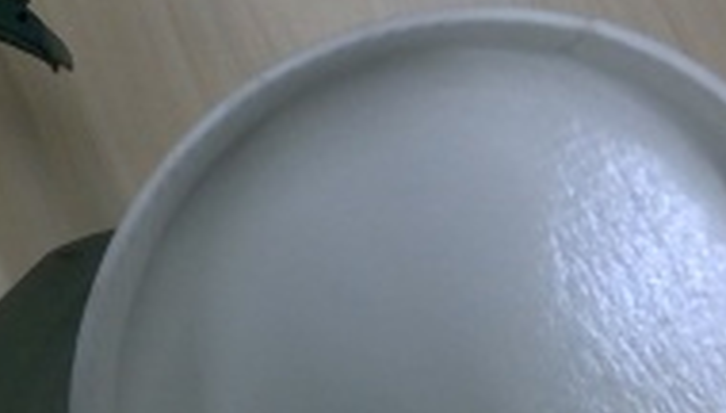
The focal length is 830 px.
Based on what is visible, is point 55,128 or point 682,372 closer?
point 682,372

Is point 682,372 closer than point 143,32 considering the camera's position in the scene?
Yes

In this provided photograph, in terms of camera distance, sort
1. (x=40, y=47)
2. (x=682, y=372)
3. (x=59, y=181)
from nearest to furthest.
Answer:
1. (x=682, y=372)
2. (x=40, y=47)
3. (x=59, y=181)

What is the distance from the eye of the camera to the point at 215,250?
0.262 ft

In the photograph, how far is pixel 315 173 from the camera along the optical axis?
8.0 centimetres

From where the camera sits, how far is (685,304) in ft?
0.249

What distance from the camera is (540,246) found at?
77 mm

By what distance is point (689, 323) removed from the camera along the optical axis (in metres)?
0.076

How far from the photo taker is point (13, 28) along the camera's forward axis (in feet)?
0.736

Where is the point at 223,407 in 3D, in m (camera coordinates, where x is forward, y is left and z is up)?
(0.078, 0.013, -0.019)

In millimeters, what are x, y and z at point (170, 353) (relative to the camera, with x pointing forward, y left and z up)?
(78, 18, -14)

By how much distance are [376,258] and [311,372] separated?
12mm

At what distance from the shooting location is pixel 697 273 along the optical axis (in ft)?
0.250

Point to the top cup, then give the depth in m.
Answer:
[491,342], 0.076 m

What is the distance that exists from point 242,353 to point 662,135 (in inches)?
1.75

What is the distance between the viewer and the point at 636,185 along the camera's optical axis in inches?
3.06

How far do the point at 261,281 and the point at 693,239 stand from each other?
0.040 metres

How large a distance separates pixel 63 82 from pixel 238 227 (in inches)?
10.49
